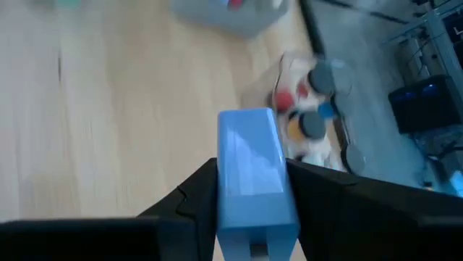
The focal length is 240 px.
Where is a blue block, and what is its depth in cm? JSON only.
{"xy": [249, 168], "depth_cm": 8.5}
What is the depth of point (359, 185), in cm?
6.3
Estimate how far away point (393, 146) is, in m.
2.313
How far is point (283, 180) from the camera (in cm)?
8.3
